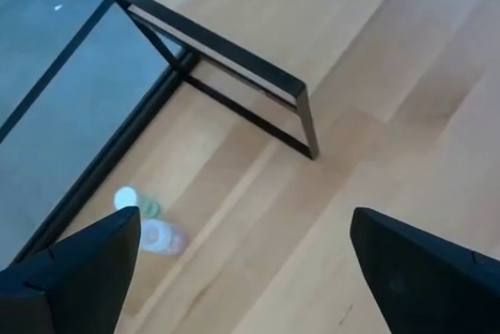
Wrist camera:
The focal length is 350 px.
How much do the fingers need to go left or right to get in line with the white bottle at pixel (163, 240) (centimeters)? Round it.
6 left
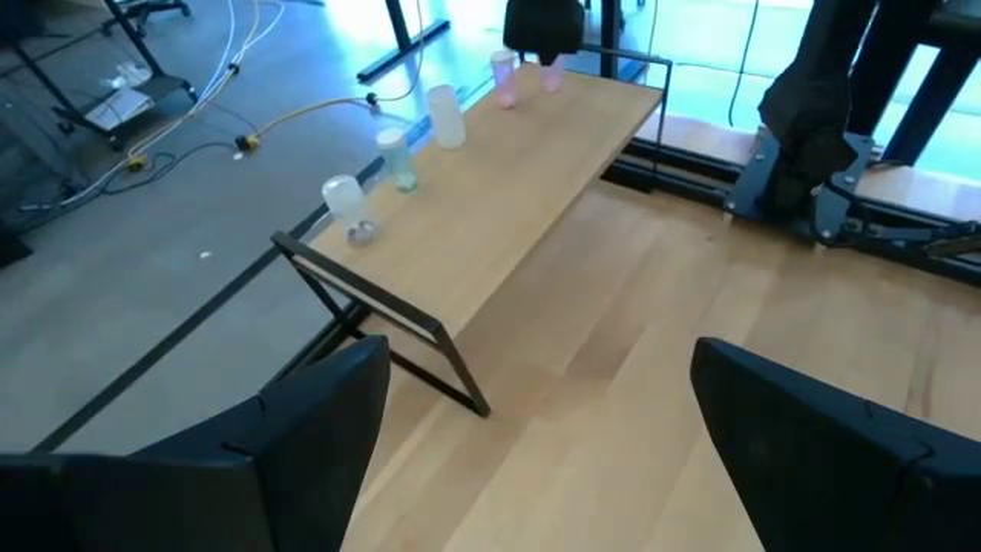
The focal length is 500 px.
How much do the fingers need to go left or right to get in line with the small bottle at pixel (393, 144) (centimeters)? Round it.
11 left
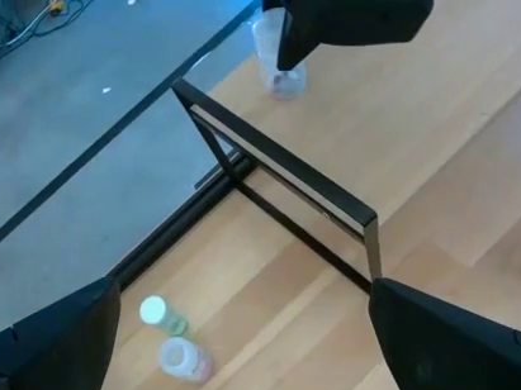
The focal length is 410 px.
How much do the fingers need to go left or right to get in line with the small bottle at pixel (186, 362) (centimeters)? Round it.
3 left
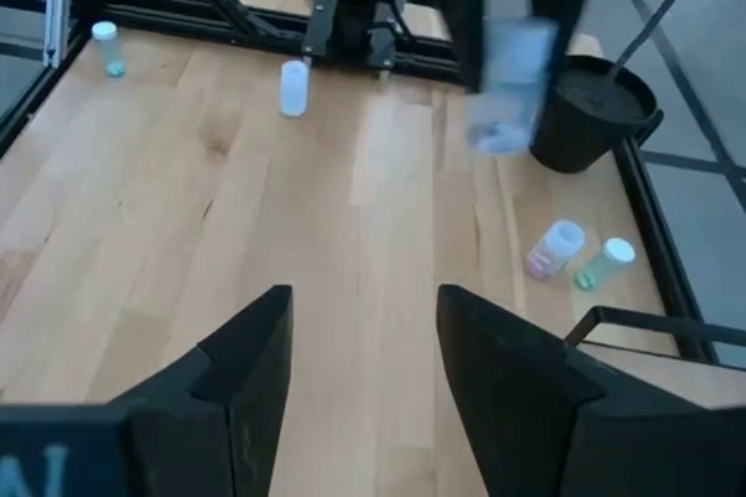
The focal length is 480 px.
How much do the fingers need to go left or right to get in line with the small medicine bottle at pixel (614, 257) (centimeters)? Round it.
26 right
